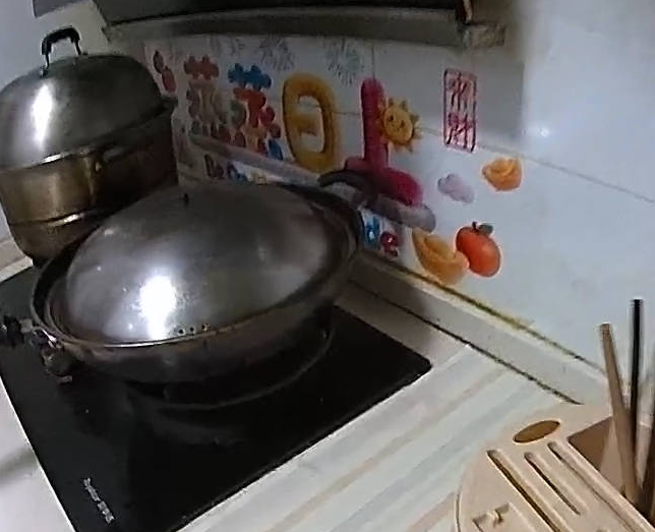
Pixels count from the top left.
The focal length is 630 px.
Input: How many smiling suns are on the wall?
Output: There is one smiling sun on the wall.
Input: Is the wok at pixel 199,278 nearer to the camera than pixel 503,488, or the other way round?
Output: pixel 503,488
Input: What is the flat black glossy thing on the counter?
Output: A stove cooktop
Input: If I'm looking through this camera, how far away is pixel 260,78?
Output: about 85.5 cm
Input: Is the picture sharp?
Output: No, it is somewhat soft and blurry.
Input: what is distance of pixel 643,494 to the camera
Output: about 23.7 cm
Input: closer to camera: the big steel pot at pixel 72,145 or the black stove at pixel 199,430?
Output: the black stove
